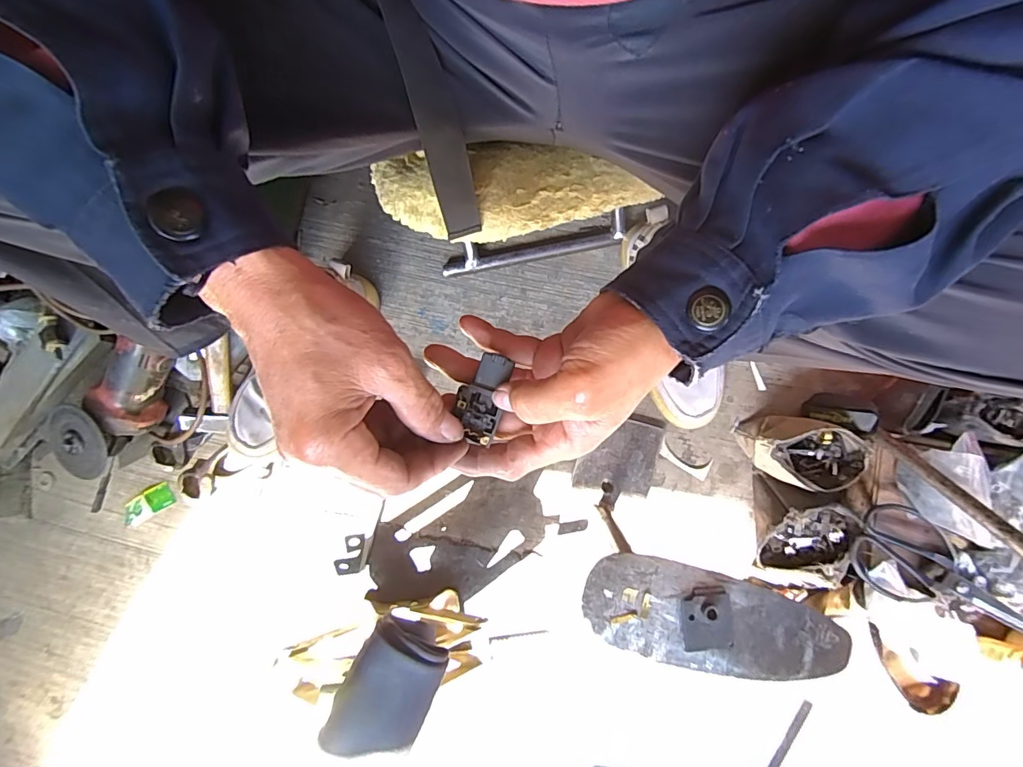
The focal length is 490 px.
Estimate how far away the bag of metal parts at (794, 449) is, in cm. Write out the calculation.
Edge pixels: (733, 432), (867, 466)
Actual size: about 16.6 cm
Apparent size = sqrt((867 - 733)^2 + (466 - 432)^2) = 138 px
Distance from the camera = focal length * actual size / apparent size = 490 * 16.6 / 138 = 58.9 cm
